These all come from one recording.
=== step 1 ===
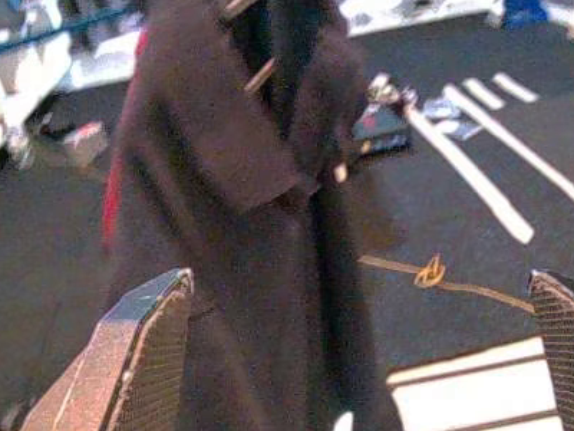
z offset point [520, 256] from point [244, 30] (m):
0.953
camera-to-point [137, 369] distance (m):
0.082
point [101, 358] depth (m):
0.084
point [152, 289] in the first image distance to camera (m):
0.103
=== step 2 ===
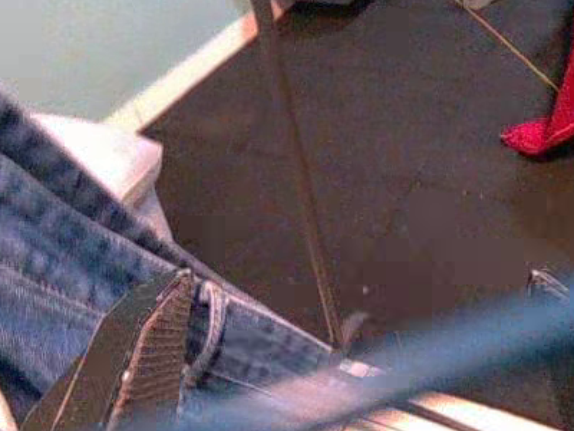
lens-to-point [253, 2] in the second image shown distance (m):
0.466
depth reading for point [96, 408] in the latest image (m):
0.082
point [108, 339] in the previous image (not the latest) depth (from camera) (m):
0.087
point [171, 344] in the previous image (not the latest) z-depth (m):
0.097
